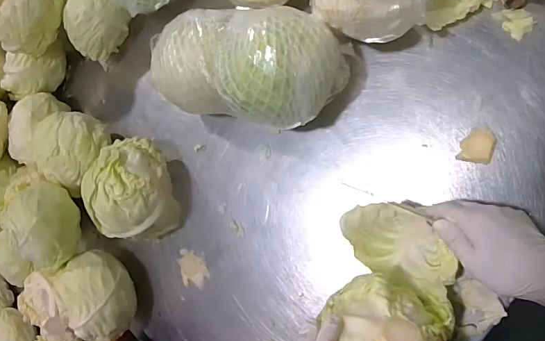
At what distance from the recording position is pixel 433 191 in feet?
1.35

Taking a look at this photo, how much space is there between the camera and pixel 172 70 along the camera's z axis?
428 millimetres

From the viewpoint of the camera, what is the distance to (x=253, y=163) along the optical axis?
0.49 m

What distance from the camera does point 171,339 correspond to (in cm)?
51.9

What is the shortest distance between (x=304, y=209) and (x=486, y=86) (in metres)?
0.23

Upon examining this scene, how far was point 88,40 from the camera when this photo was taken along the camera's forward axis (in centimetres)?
51.9

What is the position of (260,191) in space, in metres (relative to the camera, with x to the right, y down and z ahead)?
(-0.014, 0.024, 0.484)

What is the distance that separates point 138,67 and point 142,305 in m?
0.32

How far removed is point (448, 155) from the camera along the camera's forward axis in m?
0.41

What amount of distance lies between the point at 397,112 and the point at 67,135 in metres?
0.40

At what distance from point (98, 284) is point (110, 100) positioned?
0.26 metres

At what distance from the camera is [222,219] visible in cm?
50.0

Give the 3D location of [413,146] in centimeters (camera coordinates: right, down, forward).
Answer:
(14.5, -2.6, 42.4)

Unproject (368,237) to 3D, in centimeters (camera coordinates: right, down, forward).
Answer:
(9.3, 6.6, 41.0)

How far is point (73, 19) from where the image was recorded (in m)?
0.51

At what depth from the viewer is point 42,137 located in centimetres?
48.7

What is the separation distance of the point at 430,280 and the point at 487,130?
0.524 feet

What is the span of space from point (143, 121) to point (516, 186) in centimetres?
46.7
